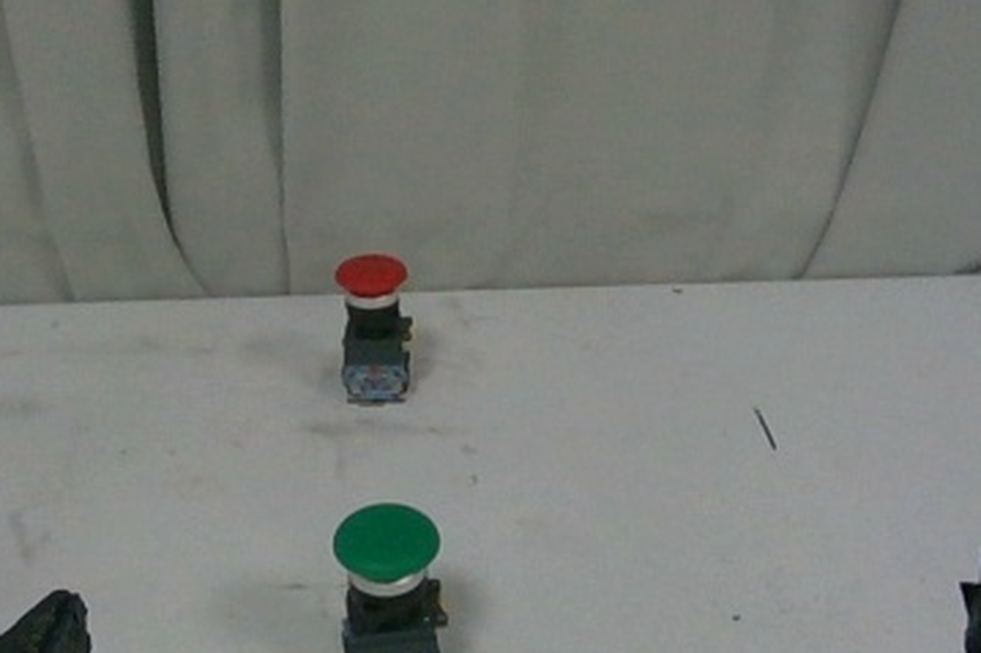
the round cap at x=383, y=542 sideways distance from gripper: 1.5 cm left
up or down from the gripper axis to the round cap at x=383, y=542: down
